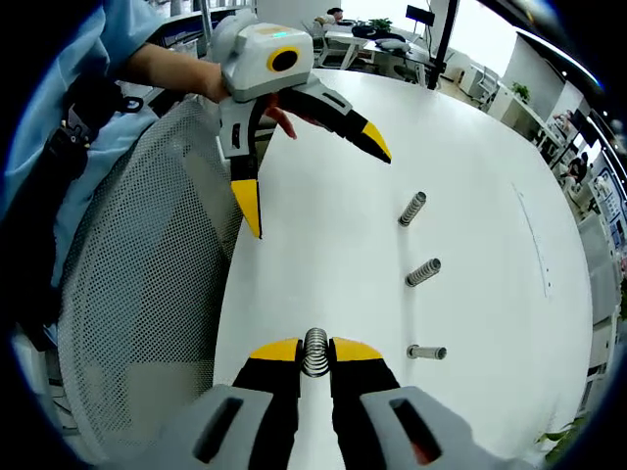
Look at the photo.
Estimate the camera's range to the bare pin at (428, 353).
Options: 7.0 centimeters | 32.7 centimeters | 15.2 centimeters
15.2 centimeters

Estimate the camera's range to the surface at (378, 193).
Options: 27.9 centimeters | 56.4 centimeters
27.9 centimeters

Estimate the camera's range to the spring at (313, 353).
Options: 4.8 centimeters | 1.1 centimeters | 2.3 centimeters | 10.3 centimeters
10.3 centimeters

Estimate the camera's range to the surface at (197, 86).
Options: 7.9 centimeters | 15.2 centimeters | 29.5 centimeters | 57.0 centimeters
15.2 centimeters

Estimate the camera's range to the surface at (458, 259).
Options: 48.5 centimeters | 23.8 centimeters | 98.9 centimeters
23.8 centimeters

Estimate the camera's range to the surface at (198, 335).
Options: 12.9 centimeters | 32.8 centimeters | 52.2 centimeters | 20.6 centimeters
20.6 centimeters

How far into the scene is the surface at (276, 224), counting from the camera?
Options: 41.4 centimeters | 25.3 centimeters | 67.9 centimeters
25.3 centimeters

